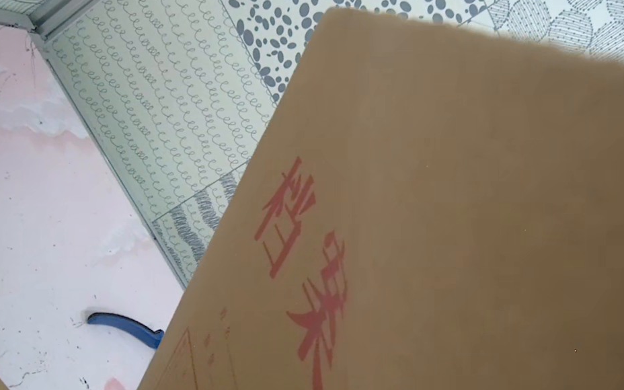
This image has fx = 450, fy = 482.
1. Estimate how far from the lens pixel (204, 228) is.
Close to 804 mm.
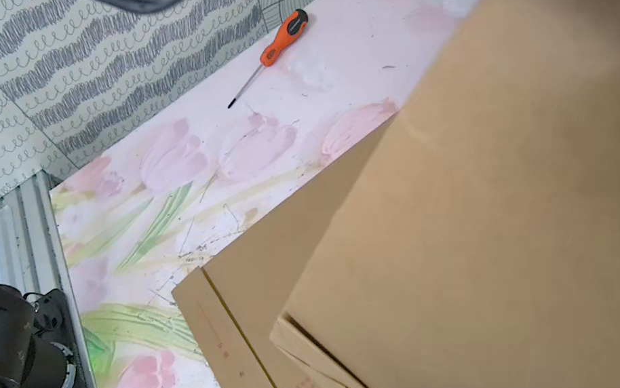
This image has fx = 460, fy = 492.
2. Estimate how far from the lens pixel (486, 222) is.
Close to 91 mm.
